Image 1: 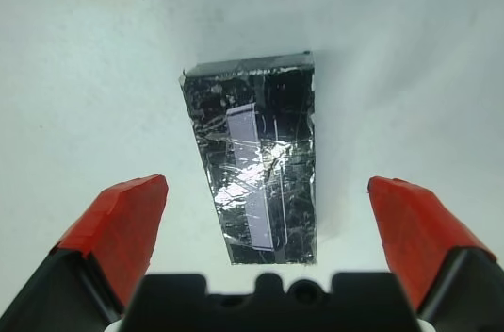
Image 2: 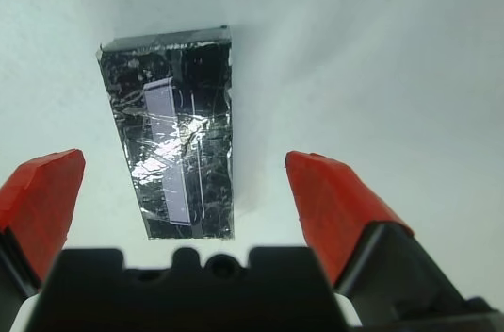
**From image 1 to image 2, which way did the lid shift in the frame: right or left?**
left

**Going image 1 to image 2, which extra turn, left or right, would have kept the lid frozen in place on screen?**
left

